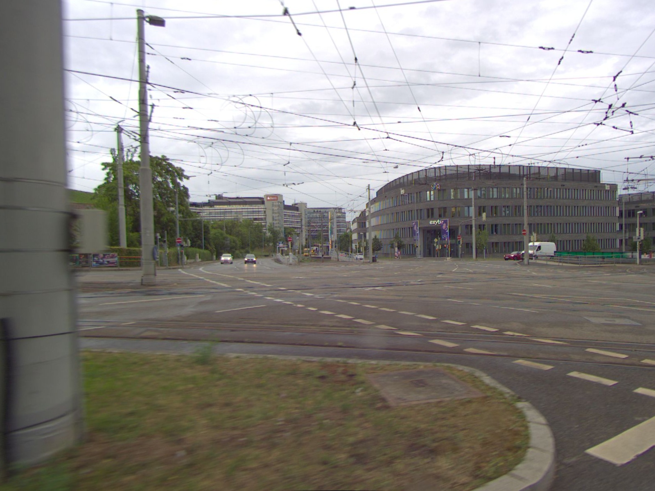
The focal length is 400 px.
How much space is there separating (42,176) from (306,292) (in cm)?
1091

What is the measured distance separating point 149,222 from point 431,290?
11.2 meters

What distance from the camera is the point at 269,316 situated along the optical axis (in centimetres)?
861

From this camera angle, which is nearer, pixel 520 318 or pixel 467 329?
pixel 467 329

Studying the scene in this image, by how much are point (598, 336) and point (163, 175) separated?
199 ft

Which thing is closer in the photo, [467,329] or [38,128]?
[38,128]

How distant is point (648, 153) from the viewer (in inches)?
961

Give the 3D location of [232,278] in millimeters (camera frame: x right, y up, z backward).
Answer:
(-4395, -1461, -18827)

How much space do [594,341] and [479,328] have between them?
1814mm

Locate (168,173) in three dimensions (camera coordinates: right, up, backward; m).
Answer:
(-23.34, 10.19, -60.16)

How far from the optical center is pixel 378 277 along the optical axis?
1948cm

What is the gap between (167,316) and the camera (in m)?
8.48

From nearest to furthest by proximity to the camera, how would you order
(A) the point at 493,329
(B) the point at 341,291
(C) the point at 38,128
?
(C) the point at 38,128
(A) the point at 493,329
(B) the point at 341,291

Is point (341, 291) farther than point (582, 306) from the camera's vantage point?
Yes

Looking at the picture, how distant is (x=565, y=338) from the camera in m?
6.70

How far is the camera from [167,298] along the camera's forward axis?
37.5 ft

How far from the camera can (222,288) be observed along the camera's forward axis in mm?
14064

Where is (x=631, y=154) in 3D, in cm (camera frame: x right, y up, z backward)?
(1902, 549, -2465)

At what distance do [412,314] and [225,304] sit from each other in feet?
15.5

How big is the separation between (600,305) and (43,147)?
12.7 metres

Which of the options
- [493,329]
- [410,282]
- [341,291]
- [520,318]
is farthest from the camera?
[410,282]

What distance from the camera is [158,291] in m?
13.2

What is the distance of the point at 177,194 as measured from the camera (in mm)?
61103
